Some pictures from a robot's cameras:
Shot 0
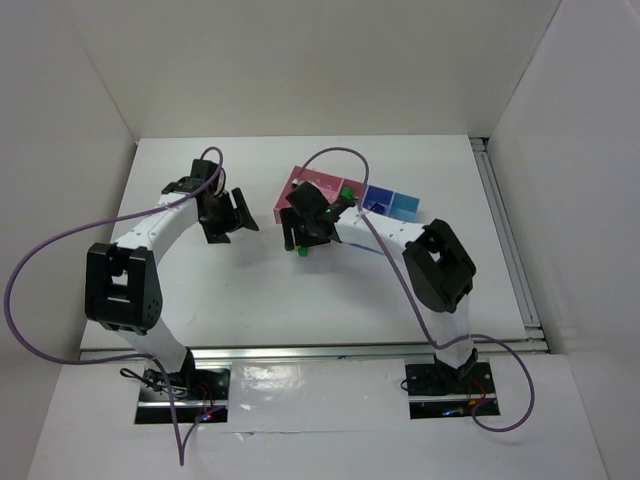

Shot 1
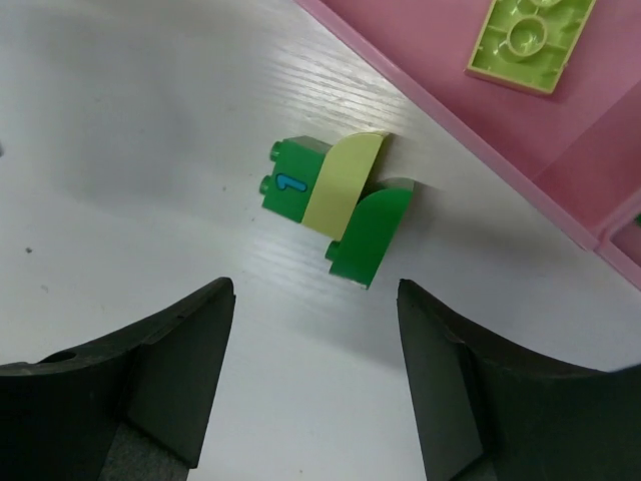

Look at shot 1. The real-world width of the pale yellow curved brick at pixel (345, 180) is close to 1.9 centimetres.
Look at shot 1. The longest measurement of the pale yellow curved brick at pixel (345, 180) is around 4.4 centimetres.
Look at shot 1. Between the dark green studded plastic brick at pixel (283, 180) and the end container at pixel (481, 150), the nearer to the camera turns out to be the end container.
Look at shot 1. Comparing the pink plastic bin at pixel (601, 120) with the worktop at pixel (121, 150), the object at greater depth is the worktop.
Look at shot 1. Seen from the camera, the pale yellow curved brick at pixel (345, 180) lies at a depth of 15.9 centimetres.
